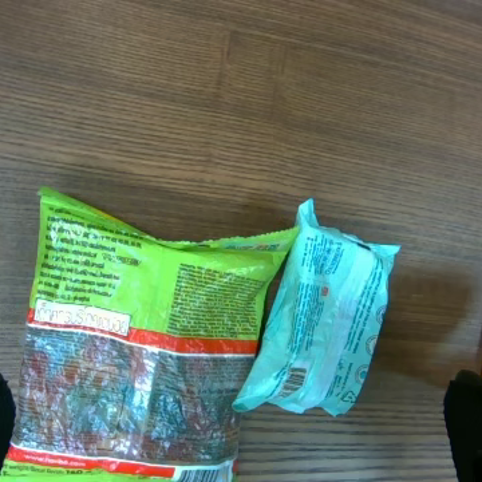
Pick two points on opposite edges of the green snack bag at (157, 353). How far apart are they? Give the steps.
Actual size ≈ 12.2 cm
Edges: (27, 335), (249, 366)
Apparent size = √((249 - 27)² + (366 - 335)²) = 224 px
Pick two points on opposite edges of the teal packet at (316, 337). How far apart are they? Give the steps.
Actual size ≈ 11.1 cm
Edges: (292, 412), (351, 235)
Apparent size = √((351 - 292)² + (412 - 235)²) = 187 px
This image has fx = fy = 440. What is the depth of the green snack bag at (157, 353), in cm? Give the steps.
Distance = focal length · actual size / apparent size = 440 · 12.2 / 224 = 24.0 cm
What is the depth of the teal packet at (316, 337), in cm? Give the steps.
Distance = focal length · actual size / apparent size = 440 · 11.1 / 187 = 26.1 cm
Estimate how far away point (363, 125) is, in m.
0.291
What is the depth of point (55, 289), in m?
0.226
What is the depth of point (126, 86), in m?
0.250
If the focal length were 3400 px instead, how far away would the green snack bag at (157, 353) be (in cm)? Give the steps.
Distance = focal length · actual size / apparent size = 3400 · 12.2 / 224 = 185.2 cm
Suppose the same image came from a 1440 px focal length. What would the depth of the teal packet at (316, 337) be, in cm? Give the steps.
Distance = focal length · actual size / apparent size = 1440 · 11.1 / 187 = 85.5 cm
